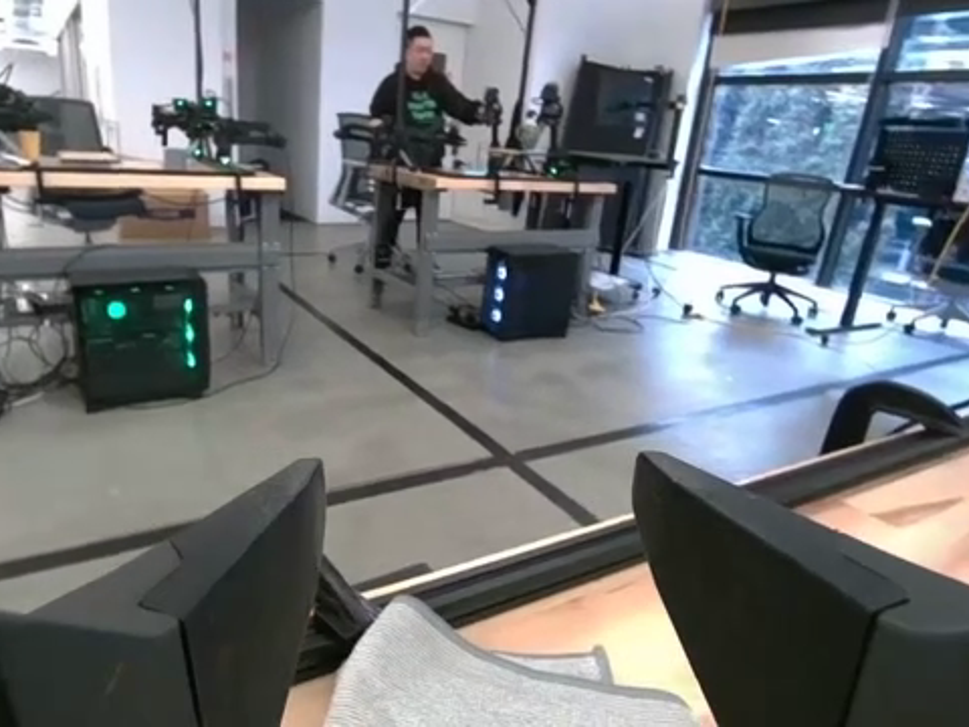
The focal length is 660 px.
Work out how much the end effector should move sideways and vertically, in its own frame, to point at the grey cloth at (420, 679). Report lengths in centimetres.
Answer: left: 0.9 / down: 16.7
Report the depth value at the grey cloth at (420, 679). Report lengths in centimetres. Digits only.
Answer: 28.2
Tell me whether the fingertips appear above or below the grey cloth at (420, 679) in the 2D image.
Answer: above
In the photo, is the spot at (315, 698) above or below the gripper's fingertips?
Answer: below
